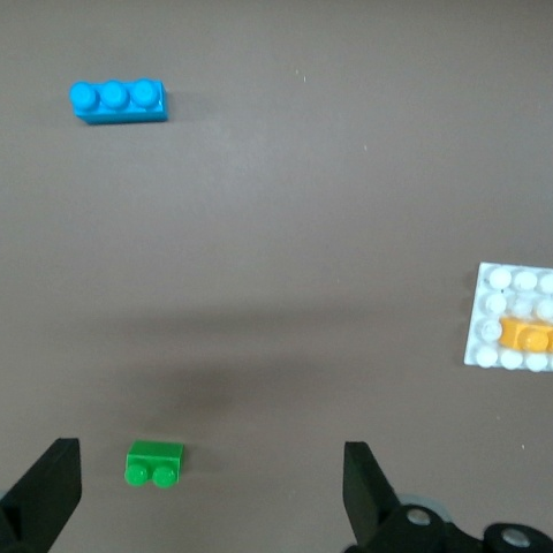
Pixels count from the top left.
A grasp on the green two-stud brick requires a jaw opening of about 0.06 m.
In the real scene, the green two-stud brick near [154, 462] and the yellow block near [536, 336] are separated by 0.46 m, point to point.
